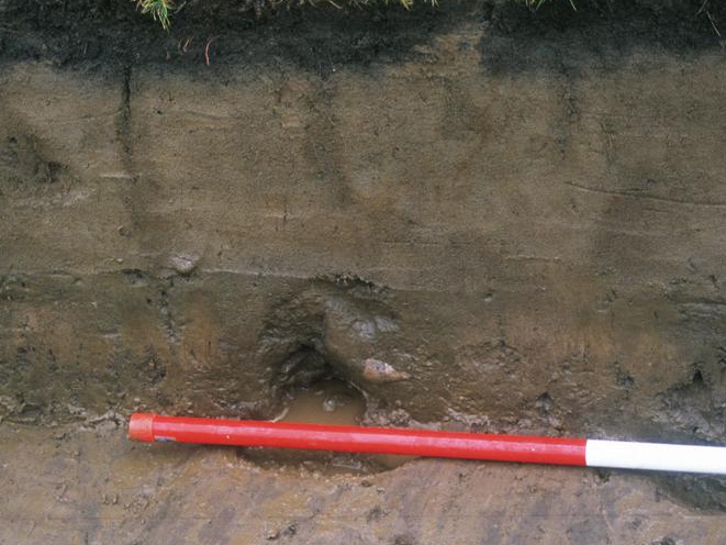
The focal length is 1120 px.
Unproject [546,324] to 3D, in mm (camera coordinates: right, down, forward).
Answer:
(474, 135, 2900)

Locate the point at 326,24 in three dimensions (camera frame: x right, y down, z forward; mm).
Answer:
(-88, -597, 2713)

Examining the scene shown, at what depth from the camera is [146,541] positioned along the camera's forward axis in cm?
281

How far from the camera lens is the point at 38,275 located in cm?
303

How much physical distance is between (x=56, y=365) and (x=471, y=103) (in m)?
1.36

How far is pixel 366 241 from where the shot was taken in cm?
288

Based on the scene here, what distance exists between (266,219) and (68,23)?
69 centimetres

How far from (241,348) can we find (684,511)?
1.22 metres

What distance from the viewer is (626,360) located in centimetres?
290

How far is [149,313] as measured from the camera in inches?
119

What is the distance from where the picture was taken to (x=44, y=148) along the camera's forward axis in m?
2.90

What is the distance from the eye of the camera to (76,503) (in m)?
2.94

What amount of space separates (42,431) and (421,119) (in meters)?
1.38

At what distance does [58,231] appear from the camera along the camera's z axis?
9.76 feet

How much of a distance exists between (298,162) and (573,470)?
1.05 m

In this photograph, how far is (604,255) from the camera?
111 inches

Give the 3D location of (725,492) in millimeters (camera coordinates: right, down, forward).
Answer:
(902, 549, 2795)

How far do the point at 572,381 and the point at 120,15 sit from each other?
1.48 metres
